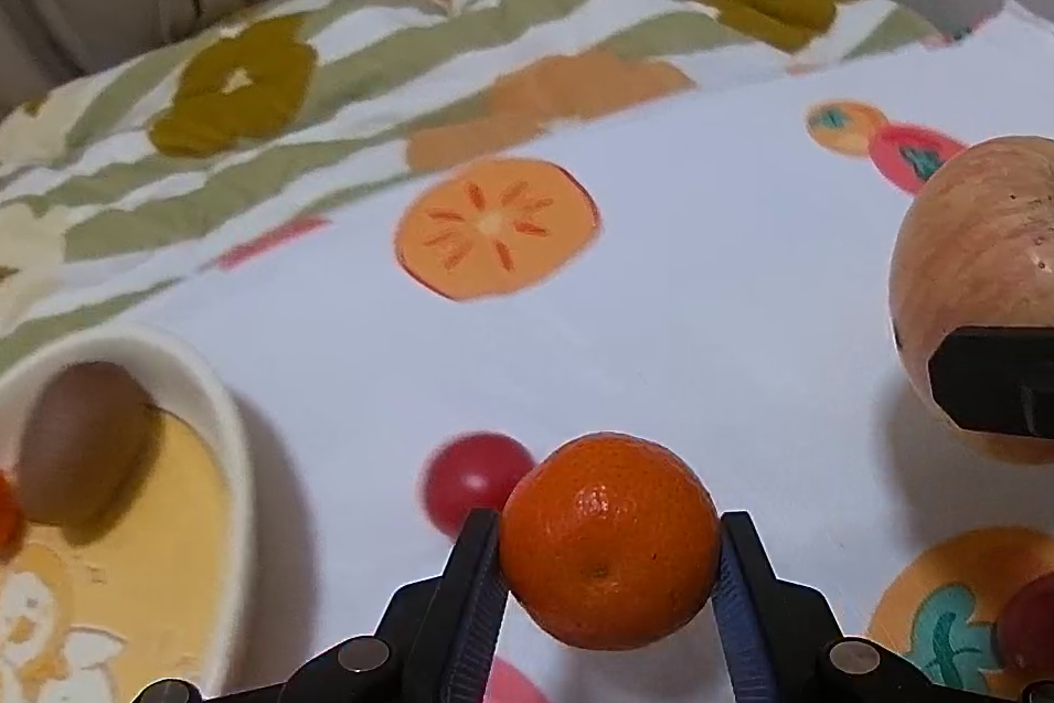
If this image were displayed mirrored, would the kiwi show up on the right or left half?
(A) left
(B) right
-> B
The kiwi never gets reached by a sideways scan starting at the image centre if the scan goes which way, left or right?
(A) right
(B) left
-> A
